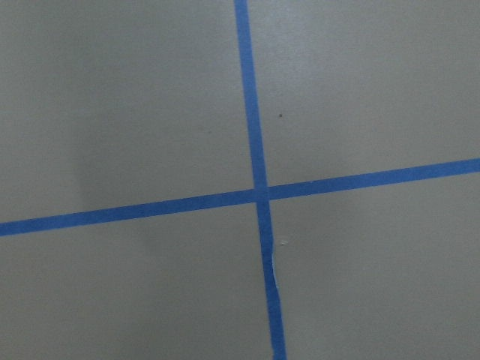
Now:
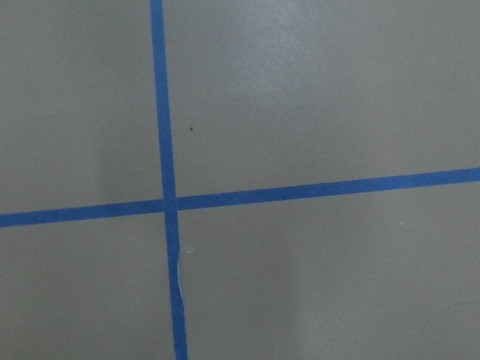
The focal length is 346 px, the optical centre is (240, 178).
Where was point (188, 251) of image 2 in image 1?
[282, 242]
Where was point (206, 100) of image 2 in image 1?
[295, 87]
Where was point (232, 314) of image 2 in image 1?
[331, 306]
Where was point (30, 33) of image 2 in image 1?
[108, 19]
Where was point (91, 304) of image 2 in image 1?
[182, 299]
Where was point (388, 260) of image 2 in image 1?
out of view
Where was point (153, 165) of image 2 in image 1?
[242, 154]
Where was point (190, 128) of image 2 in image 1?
[279, 115]
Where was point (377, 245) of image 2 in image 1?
out of view
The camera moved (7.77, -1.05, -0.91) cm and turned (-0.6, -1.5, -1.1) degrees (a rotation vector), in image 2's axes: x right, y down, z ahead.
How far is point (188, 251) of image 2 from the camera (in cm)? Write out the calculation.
In image 1: (282, 242)
Lens distortion: small
With the camera's turn undone = (282, 242) rotated by (0.6, 1.5, 1.1) degrees = (290, 239)
Disparity in x = 290 - 188 = 102 px
Pixels from centre = 290 - 240 = 50 px
Depth = (focal length × move right - pixels from centre × move ahead) / disparity = (346 × 7.77 - 50 × (-0.91)) / 102 = (2688.42 - (-45.5)) / 102 = 2733.92 / 102 = 26.8 cm
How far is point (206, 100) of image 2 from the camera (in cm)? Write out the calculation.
In image 1: (295, 87)
Lens distortion: small
With the camera's turn undone = (295, 87) rotated by (0.6, 1.5, 1.1) degrees = (306, 84)
Disparity in x = 306 - 206 = 100 px
Pixels from centre = 306 - 240 = 66 px
Depth = (focal length × move right - pixels from centre × move ahead) / disparity = (346 × 7.77 - 66 × (-0.91)) / 100 = (2688.42 - (-60.06)) / 100 = 2748.48 / 100 = 27.5 cm
